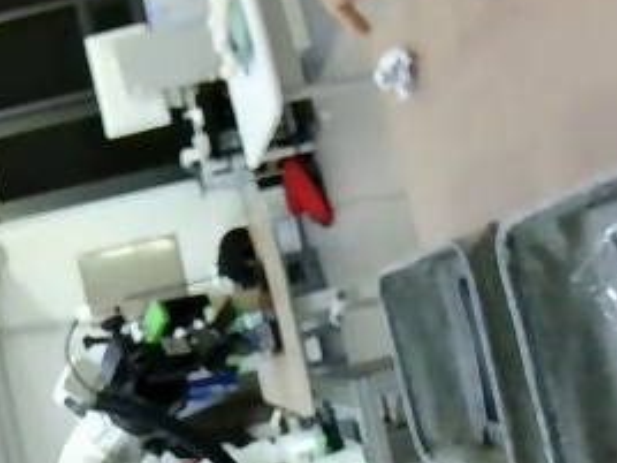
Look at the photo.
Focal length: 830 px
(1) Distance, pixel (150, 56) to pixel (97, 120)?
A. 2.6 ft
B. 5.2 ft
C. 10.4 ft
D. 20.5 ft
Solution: B
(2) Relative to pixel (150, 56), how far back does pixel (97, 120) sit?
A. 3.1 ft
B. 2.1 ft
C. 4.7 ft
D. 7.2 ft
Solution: C
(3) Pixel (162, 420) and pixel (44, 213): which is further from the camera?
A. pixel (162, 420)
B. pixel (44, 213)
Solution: B
